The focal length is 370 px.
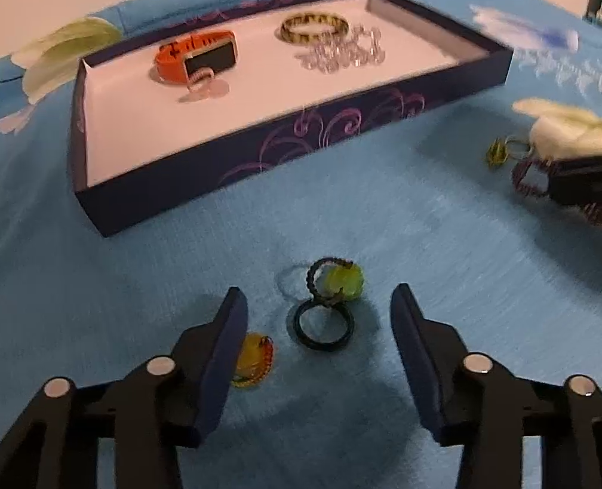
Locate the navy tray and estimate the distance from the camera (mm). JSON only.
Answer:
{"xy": [290, 151], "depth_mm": 184}

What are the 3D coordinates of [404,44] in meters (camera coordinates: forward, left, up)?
(0.273, -0.088, 0.170)

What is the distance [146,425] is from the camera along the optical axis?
0.204 feet

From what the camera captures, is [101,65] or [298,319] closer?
[298,319]

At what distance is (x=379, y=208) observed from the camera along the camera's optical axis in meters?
0.169

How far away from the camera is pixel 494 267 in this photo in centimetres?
14.6

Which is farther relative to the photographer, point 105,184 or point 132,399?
point 105,184

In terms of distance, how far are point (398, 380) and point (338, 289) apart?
42 millimetres

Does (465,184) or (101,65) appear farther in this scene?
(101,65)

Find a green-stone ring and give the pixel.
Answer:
(336, 280)

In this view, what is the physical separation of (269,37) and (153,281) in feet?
0.788

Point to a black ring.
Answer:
(321,328)

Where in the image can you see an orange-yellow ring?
(254, 360)

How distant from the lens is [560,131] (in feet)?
0.653

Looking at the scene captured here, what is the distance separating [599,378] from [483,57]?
204 millimetres

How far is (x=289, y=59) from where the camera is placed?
0.258 meters

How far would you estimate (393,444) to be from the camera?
108mm

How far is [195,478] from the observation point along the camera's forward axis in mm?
102

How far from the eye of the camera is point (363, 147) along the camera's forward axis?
0.194 meters

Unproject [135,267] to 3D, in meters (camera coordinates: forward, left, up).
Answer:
(0.154, 0.075, -0.012)

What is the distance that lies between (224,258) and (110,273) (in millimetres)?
55
